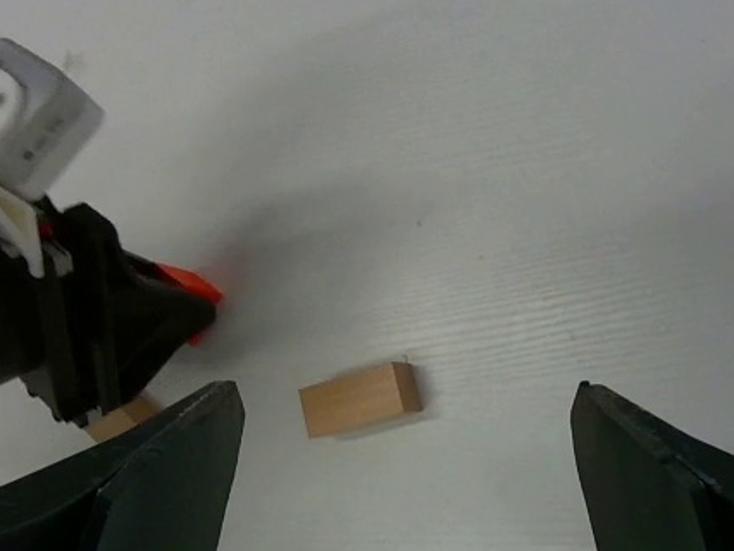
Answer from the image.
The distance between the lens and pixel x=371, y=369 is 30.8 centimeters.
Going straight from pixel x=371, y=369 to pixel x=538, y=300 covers 8.2 centimeters.
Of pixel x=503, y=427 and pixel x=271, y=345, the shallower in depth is pixel x=503, y=427.
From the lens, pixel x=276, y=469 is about 34.6 centimeters away.
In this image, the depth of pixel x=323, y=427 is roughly 31.3 centimeters.
